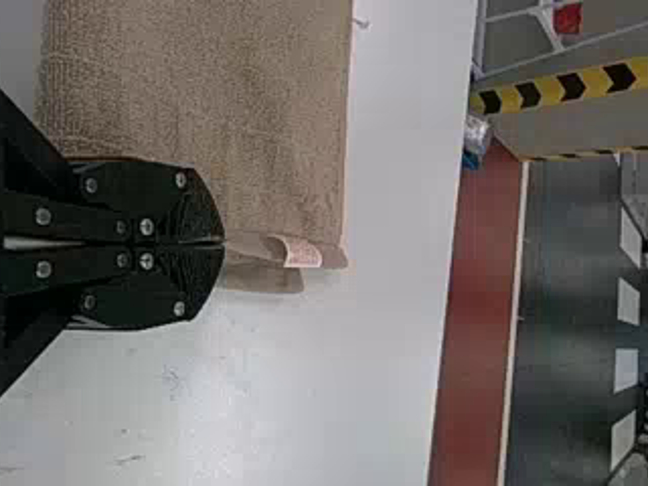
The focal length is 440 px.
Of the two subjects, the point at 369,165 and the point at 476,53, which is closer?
the point at 369,165

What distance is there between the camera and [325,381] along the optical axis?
29.4 centimetres

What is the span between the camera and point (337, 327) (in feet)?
0.993

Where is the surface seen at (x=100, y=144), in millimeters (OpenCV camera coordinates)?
(-95, -42, 198)

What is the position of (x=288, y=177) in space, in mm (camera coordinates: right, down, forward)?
(-21, -40, 270)

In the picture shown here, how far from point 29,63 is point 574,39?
2.167 meters

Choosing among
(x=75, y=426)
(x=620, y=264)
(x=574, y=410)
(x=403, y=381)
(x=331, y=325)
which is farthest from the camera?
(x=620, y=264)

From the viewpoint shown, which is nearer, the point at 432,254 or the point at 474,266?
the point at 432,254

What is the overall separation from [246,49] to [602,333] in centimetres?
557.5

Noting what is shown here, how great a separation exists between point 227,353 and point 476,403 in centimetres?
234.8

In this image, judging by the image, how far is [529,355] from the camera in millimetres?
2886

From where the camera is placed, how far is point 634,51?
163.5 centimetres

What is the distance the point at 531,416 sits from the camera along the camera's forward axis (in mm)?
2941

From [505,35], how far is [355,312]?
7.254 feet

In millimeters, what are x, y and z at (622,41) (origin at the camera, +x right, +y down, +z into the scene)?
(1216, -824, 1656)

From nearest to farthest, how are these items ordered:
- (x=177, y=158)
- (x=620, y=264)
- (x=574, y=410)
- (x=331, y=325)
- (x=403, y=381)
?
1. (x=177, y=158)
2. (x=331, y=325)
3. (x=403, y=381)
4. (x=574, y=410)
5. (x=620, y=264)

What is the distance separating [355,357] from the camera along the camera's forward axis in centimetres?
31.5

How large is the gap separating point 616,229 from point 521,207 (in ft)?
11.611

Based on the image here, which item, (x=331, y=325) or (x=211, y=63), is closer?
(x=211, y=63)

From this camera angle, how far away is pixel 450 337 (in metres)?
2.051

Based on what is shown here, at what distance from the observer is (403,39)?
356mm

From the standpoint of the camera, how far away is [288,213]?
0.887 ft

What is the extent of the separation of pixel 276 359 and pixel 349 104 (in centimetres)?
17.9
